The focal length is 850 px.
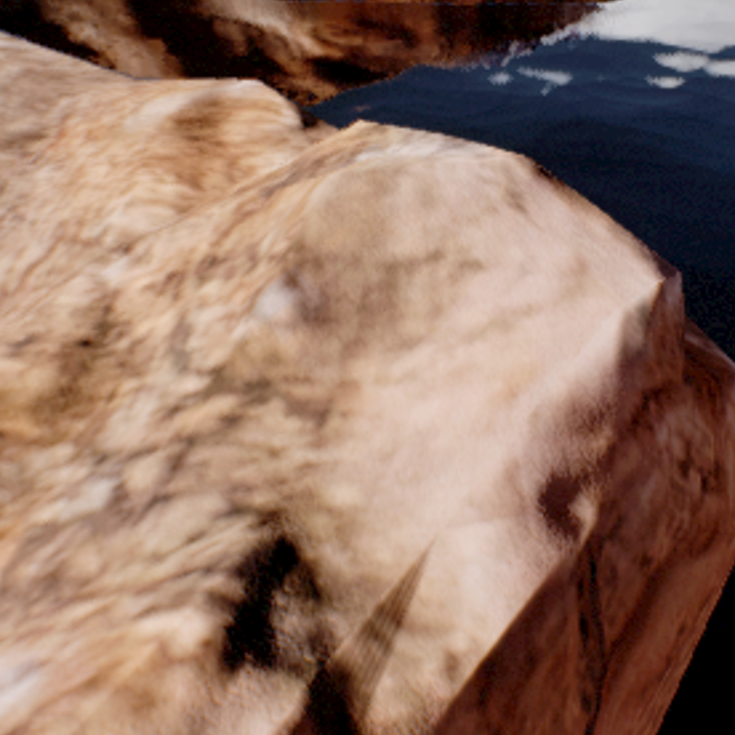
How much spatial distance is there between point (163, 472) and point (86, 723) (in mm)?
1657

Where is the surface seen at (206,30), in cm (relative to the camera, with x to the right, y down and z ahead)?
(-620, -1298, 3208)

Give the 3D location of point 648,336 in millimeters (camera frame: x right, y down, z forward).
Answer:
(1870, -208, 5544)

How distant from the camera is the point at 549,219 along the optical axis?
592 cm

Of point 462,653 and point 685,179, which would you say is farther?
point 685,179

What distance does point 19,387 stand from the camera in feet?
20.8

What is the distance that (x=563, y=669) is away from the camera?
4.92 m

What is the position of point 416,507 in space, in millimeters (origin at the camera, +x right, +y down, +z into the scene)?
(301, 720, 4977)

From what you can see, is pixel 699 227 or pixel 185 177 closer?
pixel 185 177

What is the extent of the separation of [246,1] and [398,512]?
3457 cm

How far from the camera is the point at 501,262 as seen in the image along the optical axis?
18.6ft

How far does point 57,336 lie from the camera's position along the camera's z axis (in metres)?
6.70

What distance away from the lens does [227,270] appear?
6.64 m

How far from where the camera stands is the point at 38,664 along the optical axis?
4245 mm

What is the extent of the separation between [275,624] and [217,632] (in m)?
0.26

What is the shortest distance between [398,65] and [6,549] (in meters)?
26.5

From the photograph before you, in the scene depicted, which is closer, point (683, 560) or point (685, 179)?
point (683, 560)

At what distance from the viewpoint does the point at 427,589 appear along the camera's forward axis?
4606 mm

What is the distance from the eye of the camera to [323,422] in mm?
5385

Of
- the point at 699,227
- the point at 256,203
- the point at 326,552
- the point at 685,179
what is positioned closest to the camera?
the point at 326,552

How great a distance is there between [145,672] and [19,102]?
24.9 ft

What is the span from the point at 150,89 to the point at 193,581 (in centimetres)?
666

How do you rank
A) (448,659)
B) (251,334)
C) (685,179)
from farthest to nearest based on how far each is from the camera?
(685,179)
(251,334)
(448,659)
